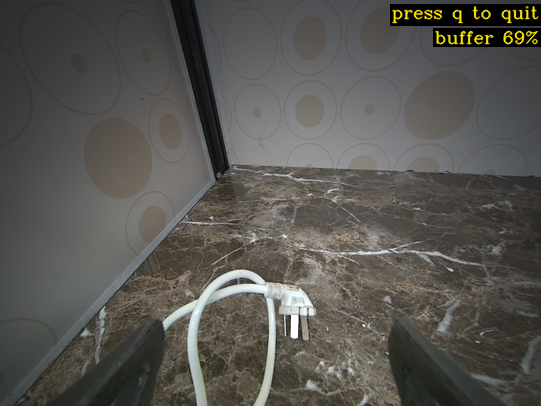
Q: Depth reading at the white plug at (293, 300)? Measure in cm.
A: 19.7 centimeters
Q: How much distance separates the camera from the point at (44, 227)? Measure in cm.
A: 24.9 centimeters
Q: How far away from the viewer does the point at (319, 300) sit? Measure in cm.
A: 22.8 centimeters
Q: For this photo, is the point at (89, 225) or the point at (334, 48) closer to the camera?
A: the point at (89, 225)
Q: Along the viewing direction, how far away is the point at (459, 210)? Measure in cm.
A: 31.3 centimeters
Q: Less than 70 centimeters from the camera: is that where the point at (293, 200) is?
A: yes
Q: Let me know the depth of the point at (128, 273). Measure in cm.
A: 34.7 centimeters
